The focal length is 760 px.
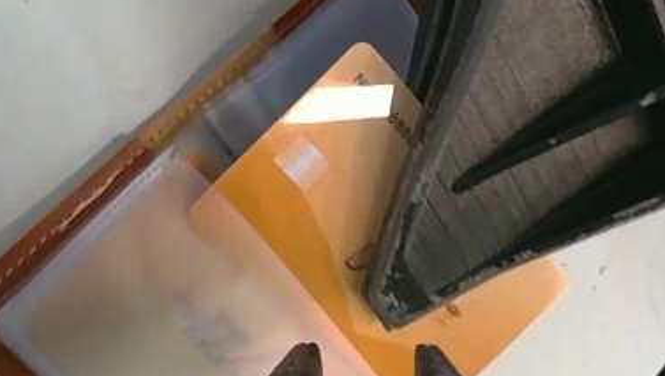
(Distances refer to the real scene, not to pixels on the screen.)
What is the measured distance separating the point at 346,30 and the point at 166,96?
55mm

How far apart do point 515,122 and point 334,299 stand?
0.194 feet

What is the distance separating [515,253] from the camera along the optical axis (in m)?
0.166

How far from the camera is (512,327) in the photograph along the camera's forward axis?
192 millimetres

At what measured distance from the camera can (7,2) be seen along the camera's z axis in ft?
0.513

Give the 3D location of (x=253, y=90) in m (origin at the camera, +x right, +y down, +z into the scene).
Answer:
(-0.019, -0.023, 0.185)

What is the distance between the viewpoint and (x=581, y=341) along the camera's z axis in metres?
0.263

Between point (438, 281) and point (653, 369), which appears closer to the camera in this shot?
point (438, 281)

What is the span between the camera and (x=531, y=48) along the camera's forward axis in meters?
0.155

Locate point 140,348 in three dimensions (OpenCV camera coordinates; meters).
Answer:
(-0.039, 0.033, 0.153)

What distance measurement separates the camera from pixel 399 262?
16.5cm

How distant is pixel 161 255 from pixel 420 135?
0.060 m

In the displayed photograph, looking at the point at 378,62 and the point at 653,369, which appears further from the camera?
the point at 653,369

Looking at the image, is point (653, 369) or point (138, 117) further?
point (653, 369)

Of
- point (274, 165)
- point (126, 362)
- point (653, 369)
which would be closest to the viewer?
point (126, 362)

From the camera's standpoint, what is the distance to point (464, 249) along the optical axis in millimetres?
167

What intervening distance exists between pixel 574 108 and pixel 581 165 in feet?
0.045

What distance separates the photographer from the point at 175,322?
0.158 meters

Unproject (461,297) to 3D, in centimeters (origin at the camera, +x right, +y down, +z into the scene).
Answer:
(3.2, 2.7, 18.6)

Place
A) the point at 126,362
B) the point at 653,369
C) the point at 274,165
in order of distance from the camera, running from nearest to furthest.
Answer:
the point at 126,362
the point at 274,165
the point at 653,369

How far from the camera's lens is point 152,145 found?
16.9 centimetres
